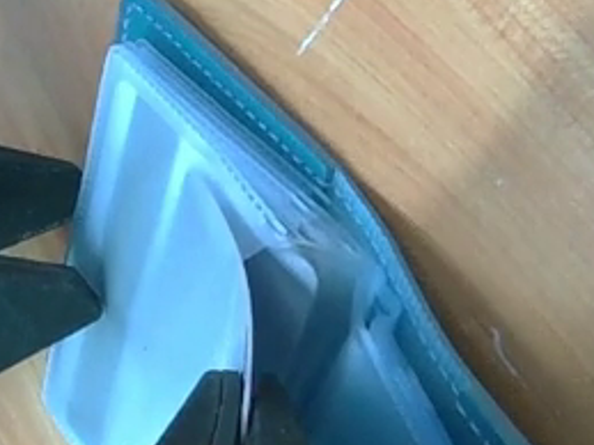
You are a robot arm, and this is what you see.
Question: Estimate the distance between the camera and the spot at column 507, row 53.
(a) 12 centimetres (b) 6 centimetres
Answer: (a) 12 centimetres

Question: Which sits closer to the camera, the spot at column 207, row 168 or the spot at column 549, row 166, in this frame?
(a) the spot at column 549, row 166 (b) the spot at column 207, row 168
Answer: (a) the spot at column 549, row 166

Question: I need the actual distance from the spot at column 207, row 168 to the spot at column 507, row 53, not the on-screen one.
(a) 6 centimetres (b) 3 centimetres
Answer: (a) 6 centimetres

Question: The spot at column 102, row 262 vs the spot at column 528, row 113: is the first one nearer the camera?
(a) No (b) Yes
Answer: (a) No

